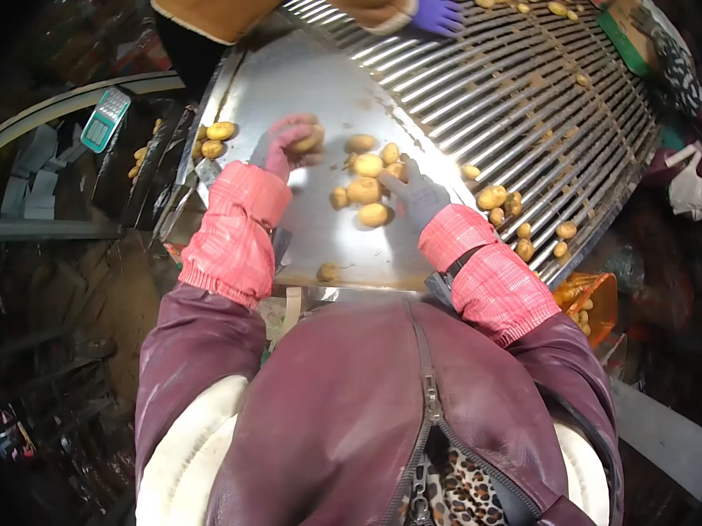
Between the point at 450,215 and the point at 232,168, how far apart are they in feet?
1.00

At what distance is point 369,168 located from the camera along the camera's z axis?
1.486 feet

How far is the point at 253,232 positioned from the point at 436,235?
0.25 metres

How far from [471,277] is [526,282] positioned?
75 mm

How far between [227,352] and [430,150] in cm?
47.0

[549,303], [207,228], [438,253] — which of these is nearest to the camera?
[549,303]

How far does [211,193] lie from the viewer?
30.8cm

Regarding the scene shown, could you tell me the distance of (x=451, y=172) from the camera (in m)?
0.47

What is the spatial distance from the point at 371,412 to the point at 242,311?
0.731ft

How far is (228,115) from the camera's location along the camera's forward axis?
486 millimetres

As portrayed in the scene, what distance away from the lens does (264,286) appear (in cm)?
31.9

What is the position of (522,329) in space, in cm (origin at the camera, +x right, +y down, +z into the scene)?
(20.2, 7.9, 26.6)

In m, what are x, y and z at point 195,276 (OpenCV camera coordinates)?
(-0.180, 0.015, 0.275)

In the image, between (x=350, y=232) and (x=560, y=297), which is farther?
(x=560, y=297)

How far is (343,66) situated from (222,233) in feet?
1.43

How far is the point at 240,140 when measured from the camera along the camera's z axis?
0.49 m

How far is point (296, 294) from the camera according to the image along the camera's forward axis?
1.441 feet

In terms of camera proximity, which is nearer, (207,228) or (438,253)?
(207,228)

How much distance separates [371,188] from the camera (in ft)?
1.44

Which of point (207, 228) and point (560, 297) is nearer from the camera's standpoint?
point (207, 228)

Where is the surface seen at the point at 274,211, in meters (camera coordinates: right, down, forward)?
(-0.102, -0.069, 0.347)

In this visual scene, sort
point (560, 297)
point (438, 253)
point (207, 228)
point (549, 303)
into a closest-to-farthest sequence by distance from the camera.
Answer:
point (549, 303) < point (207, 228) < point (438, 253) < point (560, 297)

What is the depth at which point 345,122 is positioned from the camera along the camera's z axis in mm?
474
